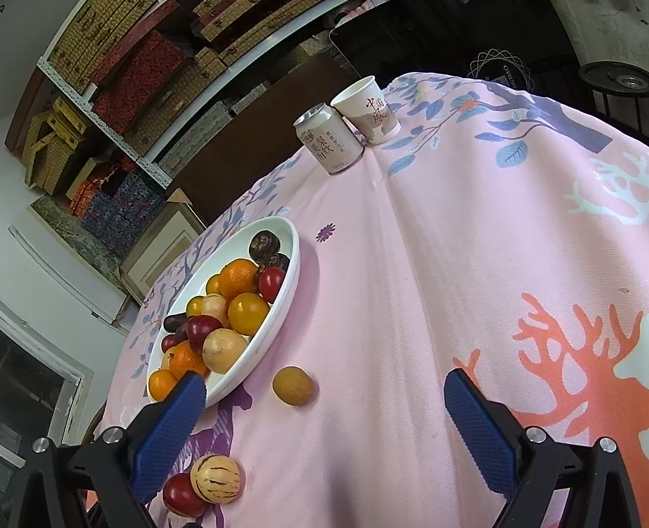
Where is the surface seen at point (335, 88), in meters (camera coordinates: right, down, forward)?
(0.040, -0.660, 0.978)

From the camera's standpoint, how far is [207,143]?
1.122m

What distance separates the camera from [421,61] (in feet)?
2.746

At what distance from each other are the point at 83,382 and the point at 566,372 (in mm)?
1584

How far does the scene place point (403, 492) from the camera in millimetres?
107

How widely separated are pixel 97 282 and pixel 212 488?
5.257 feet

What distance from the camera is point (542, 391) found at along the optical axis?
9.6 cm

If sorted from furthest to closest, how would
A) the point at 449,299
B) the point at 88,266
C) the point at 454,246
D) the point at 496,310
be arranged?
1. the point at 88,266
2. the point at 454,246
3. the point at 449,299
4. the point at 496,310

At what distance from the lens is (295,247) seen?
263 millimetres

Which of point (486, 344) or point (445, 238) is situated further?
point (445, 238)

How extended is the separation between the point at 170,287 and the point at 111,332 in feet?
3.501

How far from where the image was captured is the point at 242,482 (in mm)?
172

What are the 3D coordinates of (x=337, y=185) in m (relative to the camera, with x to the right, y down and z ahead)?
(0.017, -0.104, 0.383)

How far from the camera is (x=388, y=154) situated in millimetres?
345

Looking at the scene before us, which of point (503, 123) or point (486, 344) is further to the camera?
point (503, 123)

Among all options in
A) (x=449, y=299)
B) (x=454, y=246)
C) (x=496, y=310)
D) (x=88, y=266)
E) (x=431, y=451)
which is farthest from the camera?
(x=88, y=266)

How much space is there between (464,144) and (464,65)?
3.093ft

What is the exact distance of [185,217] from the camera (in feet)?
3.920

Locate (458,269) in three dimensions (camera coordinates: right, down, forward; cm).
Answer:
(8.2, 0.2, 16.9)

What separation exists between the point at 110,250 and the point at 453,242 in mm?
1802

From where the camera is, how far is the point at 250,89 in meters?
1.076

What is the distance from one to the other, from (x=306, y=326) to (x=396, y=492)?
0.151m

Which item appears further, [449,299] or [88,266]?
[88,266]
